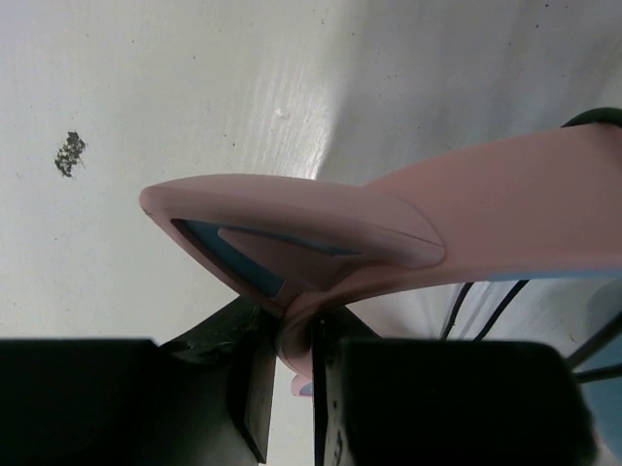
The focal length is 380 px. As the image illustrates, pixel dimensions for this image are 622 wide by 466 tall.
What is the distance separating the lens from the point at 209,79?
0.17 meters

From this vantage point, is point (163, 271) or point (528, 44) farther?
point (163, 271)

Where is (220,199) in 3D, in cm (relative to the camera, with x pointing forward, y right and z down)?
(6.7, -1.6, -0.7)

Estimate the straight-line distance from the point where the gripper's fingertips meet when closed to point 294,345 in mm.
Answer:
43

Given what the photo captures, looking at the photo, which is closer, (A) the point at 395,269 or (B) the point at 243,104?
(A) the point at 395,269

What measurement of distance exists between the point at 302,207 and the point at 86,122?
0.575 feet

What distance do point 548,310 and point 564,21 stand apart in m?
0.12

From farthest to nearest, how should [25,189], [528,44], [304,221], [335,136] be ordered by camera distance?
[25,189] → [335,136] → [528,44] → [304,221]

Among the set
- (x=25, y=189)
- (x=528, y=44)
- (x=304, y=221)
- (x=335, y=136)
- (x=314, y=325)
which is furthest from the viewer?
(x=25, y=189)

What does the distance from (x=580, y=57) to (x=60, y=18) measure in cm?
21.3

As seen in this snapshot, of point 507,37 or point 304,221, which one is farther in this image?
point 507,37

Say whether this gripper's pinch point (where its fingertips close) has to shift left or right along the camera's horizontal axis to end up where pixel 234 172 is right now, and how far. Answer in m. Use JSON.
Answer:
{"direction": "left", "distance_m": 0.031}

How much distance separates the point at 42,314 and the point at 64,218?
0.10 m

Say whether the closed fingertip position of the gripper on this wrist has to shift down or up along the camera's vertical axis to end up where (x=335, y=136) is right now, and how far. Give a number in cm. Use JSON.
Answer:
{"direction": "up", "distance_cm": 6.0}

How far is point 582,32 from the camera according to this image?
5.12 inches

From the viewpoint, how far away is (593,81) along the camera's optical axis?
0.445 feet

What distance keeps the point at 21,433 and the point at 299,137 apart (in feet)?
0.50

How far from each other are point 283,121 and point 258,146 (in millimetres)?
17

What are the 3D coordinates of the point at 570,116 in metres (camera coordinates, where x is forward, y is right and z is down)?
(0.142, 0.098, -0.045)

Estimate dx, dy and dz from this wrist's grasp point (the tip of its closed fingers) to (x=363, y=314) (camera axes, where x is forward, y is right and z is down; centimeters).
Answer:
(5.7, 3.5, 2.5)

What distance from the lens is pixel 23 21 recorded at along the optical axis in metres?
0.17

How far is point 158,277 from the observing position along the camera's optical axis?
0.23m

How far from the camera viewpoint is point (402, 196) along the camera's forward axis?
0.07 meters

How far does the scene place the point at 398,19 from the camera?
14.0 cm

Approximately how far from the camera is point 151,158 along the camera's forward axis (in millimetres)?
193

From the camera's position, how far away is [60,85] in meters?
0.18

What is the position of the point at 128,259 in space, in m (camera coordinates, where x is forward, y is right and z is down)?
(0.229, -0.110, 0.014)
